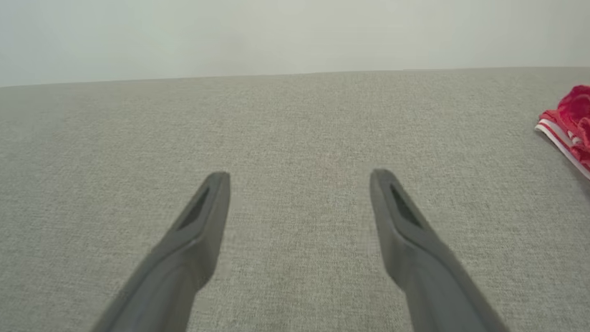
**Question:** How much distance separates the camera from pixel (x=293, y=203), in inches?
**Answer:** 9.3 inches

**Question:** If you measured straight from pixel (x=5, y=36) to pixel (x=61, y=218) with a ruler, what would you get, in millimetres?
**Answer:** 641 millimetres

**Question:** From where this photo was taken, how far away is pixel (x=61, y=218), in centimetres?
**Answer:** 24.9 centimetres

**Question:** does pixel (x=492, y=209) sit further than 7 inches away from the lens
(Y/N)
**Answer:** Y

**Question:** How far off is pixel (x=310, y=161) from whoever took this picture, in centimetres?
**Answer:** 26.9 centimetres

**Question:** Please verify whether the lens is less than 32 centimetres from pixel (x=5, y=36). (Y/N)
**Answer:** N

